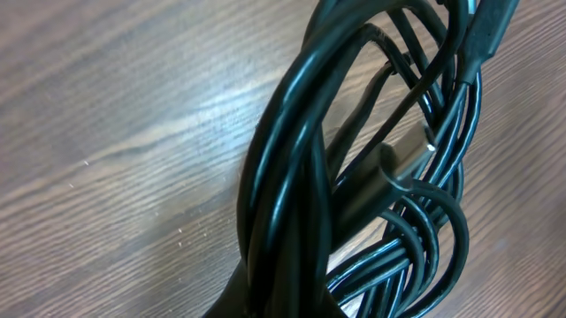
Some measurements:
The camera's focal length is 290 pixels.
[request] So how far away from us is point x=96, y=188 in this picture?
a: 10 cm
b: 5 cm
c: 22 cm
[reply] c
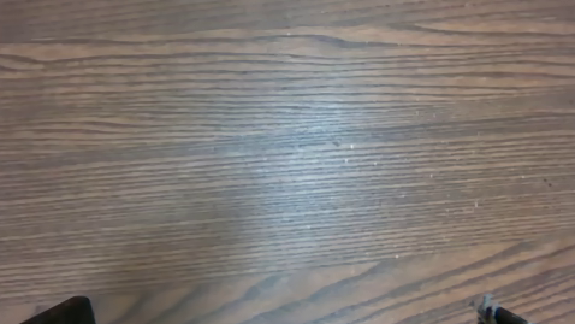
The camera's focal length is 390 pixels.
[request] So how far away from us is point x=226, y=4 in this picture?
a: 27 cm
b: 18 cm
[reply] a
